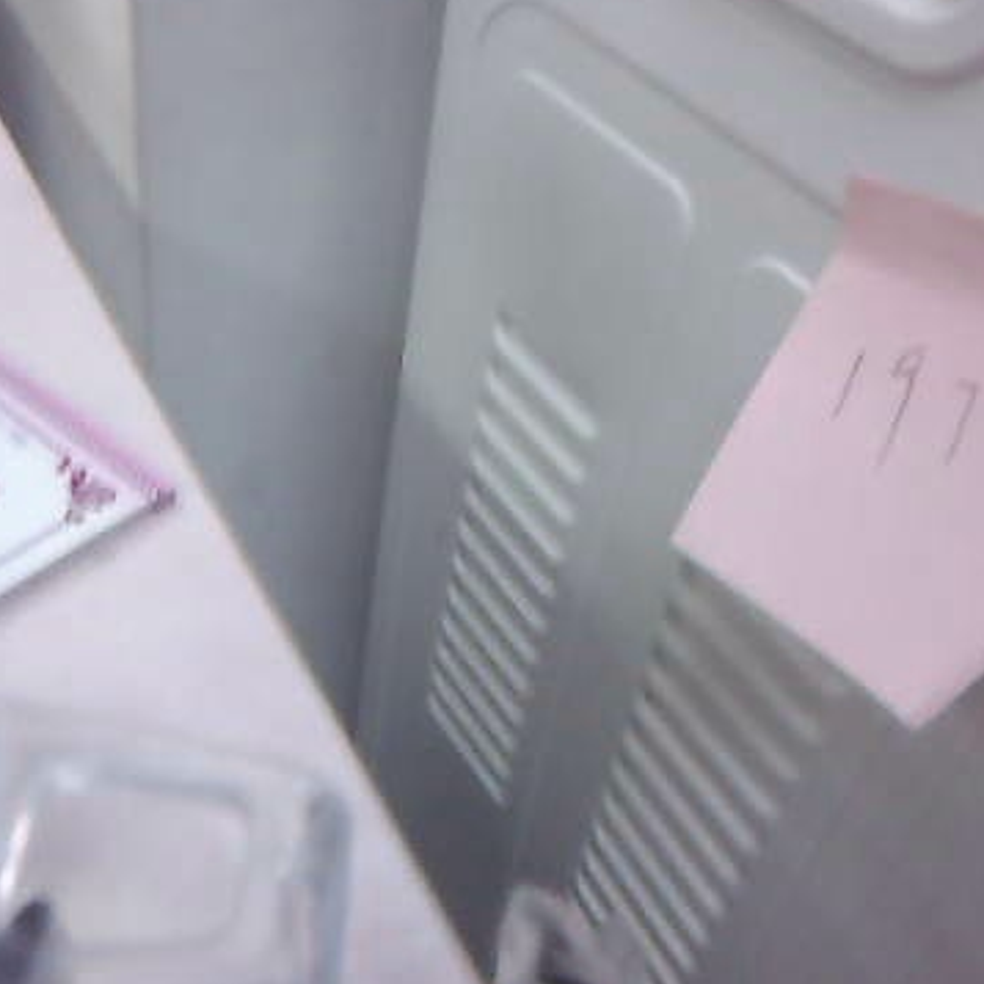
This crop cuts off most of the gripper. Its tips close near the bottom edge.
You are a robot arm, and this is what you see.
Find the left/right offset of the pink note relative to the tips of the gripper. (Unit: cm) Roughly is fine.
10 cm to the right
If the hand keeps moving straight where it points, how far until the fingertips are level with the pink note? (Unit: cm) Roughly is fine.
11 cm
